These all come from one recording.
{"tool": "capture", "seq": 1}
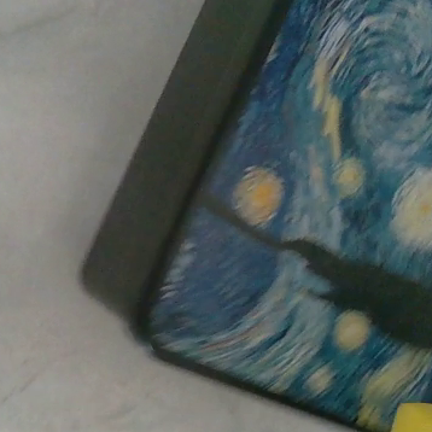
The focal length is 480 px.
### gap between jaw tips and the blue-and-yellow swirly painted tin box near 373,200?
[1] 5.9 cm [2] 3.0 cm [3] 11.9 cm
[3] 11.9 cm

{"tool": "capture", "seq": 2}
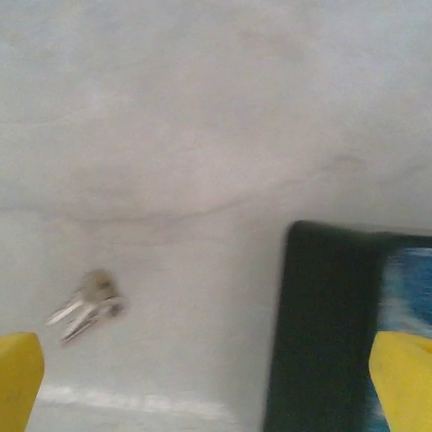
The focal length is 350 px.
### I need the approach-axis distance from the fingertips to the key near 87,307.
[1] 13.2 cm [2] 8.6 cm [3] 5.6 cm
[2] 8.6 cm

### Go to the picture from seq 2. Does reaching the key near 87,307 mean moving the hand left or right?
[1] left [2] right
[1] left

